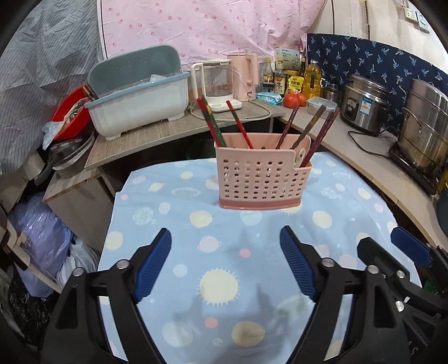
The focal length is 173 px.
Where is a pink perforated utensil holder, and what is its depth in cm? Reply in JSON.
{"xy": [263, 175], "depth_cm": 30.5}
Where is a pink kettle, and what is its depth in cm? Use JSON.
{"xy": [246, 75], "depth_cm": 68.4}
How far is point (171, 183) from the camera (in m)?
0.436
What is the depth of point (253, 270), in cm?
25.9
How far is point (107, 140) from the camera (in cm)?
54.8
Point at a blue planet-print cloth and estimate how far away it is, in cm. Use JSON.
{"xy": [224, 280], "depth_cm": 24.9}
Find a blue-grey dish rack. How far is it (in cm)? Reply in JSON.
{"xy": [139, 93], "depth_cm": 47.1}
